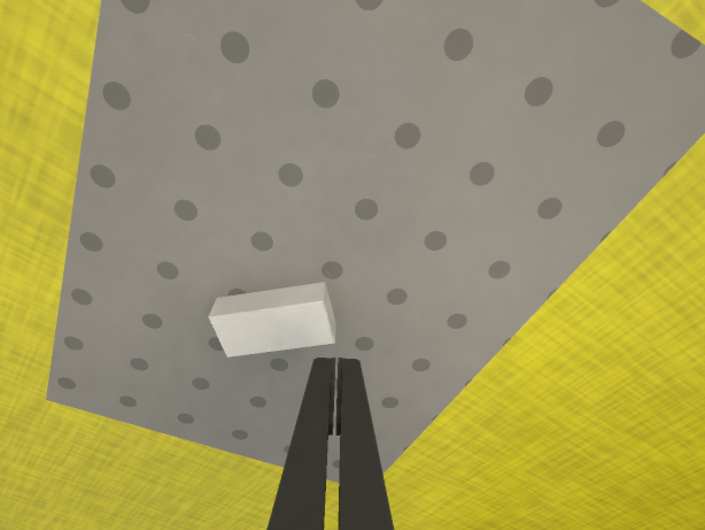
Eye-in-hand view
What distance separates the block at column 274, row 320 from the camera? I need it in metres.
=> 0.209 metres.
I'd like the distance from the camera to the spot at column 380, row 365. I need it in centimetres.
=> 25.0 centimetres.
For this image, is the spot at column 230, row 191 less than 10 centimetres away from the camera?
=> No.
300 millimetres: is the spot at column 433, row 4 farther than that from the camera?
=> No.
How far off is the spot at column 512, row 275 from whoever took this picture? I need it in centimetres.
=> 21.5 centimetres.
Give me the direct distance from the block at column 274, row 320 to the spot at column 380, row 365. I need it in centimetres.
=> 7.5 centimetres.
